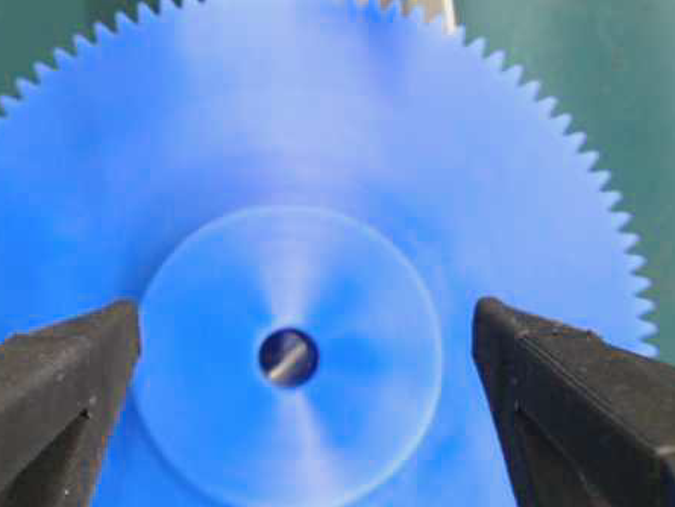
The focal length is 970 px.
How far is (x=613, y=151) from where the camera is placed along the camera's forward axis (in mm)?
298

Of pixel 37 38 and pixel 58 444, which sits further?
pixel 37 38

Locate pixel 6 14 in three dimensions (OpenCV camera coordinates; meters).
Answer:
(-0.109, -0.079, 0.320)

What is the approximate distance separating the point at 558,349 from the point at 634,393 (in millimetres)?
18

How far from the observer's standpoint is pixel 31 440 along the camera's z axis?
0.120 metres

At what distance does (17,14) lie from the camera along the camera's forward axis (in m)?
0.320

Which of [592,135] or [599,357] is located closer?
[599,357]

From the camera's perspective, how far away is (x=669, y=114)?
0.969 feet

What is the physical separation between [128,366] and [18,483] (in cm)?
3.0

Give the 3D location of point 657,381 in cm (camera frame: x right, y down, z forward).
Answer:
(3.8, 1.5, 11.5)

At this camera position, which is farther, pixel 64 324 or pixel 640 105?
pixel 640 105

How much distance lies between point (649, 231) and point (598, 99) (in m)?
0.044

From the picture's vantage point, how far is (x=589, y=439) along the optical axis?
10.6cm

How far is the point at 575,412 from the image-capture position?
0.364 feet

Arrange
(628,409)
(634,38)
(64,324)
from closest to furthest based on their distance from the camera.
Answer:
1. (628,409)
2. (64,324)
3. (634,38)

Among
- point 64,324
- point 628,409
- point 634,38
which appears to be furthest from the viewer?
point 634,38

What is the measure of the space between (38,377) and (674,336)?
0.228 meters

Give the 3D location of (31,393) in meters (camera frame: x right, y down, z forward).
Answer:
(-0.038, 0.017, 0.119)

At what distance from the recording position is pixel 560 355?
0.125m

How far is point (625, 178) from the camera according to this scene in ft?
0.978

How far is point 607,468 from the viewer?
0.100 metres

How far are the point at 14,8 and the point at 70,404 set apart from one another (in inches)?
8.80
